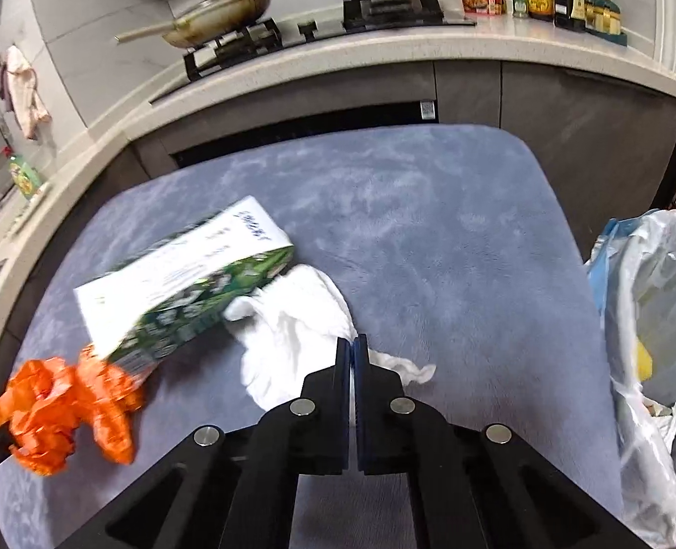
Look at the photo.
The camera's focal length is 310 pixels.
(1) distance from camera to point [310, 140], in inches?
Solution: 12.6 inches
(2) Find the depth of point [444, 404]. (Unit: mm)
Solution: 130 millimeters
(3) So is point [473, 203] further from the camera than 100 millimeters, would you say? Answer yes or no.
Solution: yes
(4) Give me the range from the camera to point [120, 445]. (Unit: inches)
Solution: 5.4 inches
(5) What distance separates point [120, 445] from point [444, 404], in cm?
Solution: 19.8 centimeters
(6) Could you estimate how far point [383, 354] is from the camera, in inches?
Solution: 6.0 inches
